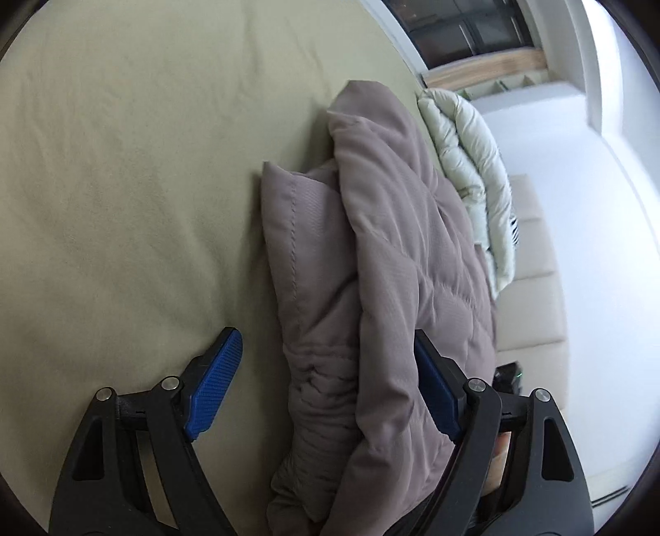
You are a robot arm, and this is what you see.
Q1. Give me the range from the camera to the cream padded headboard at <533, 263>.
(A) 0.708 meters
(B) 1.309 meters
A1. B

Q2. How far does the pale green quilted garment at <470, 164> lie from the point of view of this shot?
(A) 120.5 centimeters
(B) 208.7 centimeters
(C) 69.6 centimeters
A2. C

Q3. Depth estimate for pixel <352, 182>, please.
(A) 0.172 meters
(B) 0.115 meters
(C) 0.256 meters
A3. B

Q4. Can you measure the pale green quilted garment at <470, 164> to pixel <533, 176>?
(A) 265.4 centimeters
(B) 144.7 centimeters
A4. B

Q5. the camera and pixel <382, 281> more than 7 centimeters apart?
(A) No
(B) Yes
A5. B

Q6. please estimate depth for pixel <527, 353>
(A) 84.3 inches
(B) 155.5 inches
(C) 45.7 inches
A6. C

